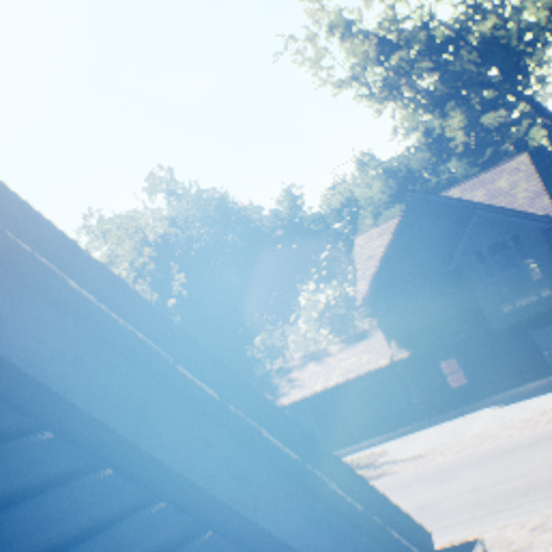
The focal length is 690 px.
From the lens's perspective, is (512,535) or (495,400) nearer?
(512,535)

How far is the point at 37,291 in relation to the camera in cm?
155

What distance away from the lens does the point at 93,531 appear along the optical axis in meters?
1.97

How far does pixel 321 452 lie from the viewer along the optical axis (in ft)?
7.45

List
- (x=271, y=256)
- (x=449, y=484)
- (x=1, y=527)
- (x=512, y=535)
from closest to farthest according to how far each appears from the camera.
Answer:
(x=1, y=527) → (x=512, y=535) → (x=449, y=484) → (x=271, y=256)

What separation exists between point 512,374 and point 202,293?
3735 centimetres

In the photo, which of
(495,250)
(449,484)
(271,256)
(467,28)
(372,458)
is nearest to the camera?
(449,484)

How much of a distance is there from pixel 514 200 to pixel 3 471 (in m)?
39.1

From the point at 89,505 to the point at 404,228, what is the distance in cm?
3766

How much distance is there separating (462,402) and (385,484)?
1432cm

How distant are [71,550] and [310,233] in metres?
70.2

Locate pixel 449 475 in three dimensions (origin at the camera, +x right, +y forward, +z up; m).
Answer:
(5.12, 22.20, -5.95)

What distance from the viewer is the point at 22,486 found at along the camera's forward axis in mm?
1817

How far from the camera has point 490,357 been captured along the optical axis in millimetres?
37247

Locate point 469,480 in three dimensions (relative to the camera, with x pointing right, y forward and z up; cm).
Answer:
(528, 2064, -563)

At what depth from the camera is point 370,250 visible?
43030 millimetres

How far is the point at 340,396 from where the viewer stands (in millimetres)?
40605

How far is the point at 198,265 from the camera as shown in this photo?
219ft

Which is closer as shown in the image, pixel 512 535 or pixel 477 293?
pixel 512 535

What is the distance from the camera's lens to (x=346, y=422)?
4048 cm

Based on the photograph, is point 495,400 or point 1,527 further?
point 495,400

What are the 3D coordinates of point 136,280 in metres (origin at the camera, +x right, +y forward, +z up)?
(-13.35, 63.75, -0.26)

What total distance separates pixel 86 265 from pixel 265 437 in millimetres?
752
